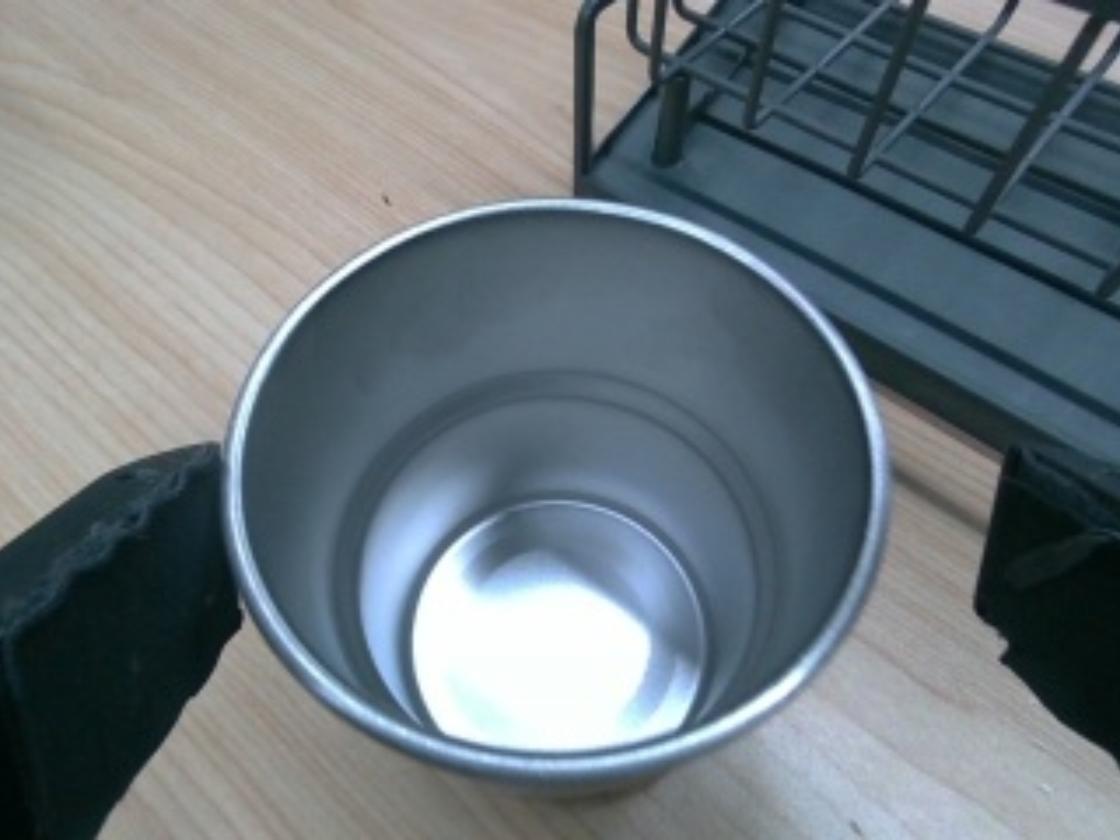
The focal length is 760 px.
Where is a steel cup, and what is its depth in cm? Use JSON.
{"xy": [554, 488], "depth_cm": 15.6}
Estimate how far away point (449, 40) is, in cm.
27.9
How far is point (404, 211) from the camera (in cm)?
23.1
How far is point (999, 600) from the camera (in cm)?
8.3
